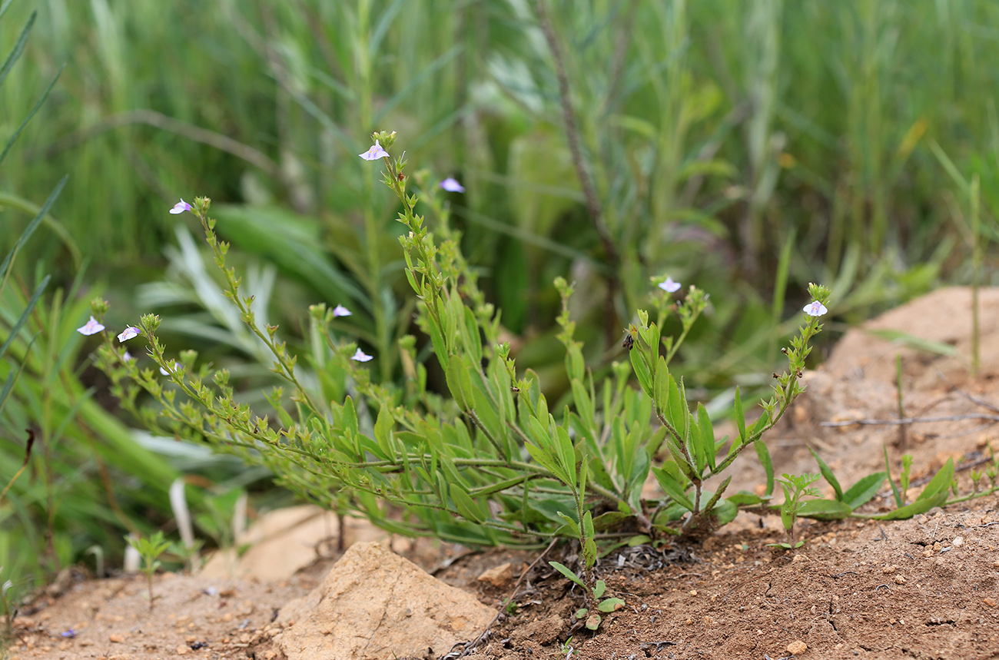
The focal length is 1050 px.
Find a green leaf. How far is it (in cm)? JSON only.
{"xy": [914, 509], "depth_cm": 38.5}
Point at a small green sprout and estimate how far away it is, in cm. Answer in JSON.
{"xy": [150, 556], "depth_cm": 43.3}
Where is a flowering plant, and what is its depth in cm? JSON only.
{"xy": [480, 422], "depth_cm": 37.5}
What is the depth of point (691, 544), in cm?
40.7
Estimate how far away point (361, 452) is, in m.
0.379
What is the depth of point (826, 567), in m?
0.370
